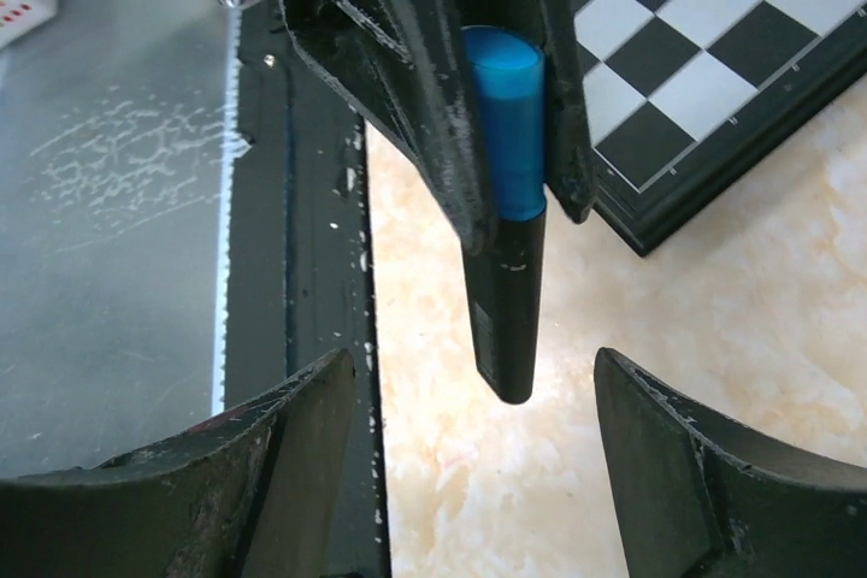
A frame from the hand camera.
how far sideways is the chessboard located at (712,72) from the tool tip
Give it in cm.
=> Should be 11.3 cm to the right.
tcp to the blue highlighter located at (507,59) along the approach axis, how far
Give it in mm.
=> 9 mm.
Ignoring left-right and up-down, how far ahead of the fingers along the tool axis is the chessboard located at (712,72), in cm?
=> Close to 16.2 cm.
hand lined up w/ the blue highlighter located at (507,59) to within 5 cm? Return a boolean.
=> false
